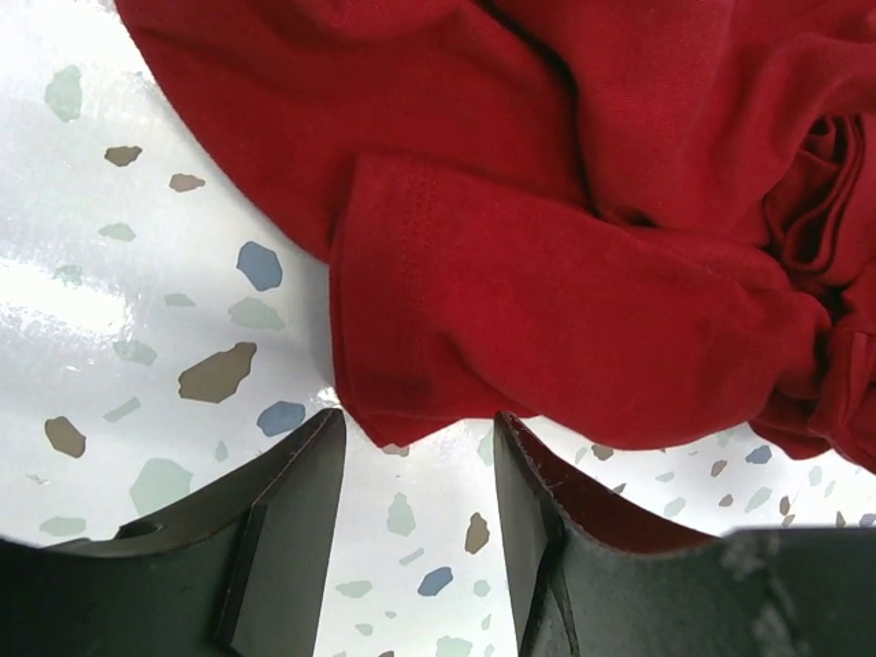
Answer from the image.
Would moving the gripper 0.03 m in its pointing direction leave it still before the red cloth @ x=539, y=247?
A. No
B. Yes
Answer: B. Yes
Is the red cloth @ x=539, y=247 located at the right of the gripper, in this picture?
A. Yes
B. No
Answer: A. Yes
